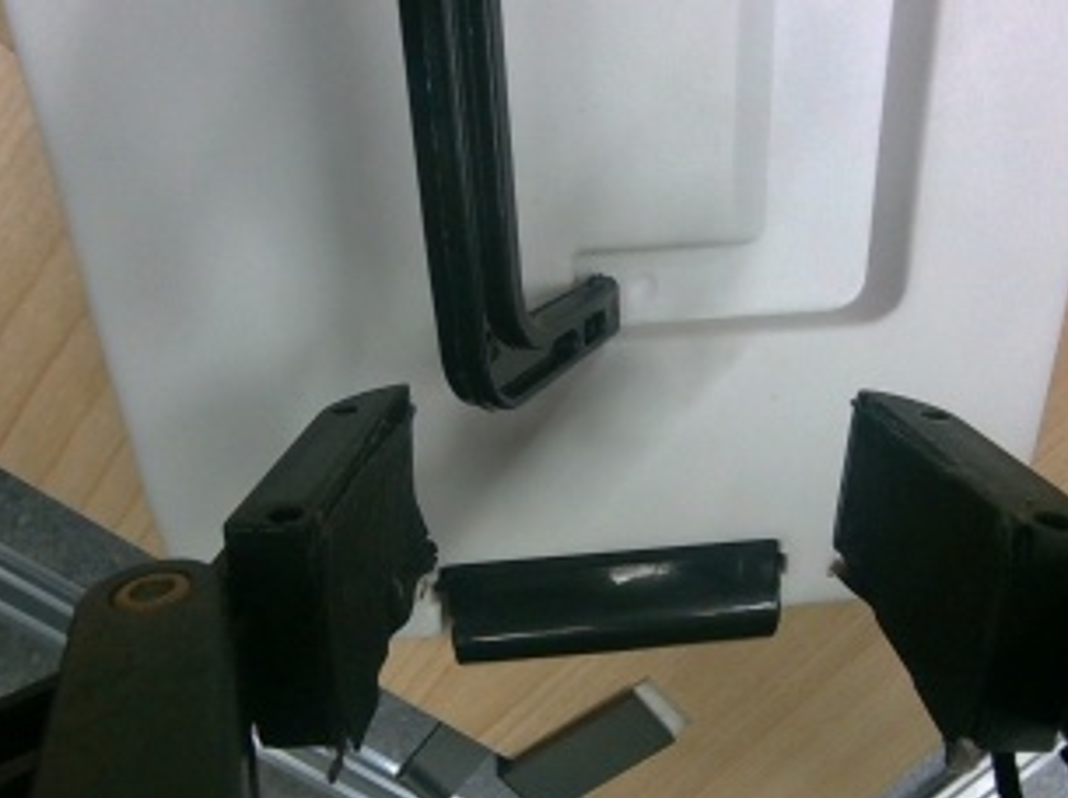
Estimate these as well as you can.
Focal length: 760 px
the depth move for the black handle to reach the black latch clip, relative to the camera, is farther
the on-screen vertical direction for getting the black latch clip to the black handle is up
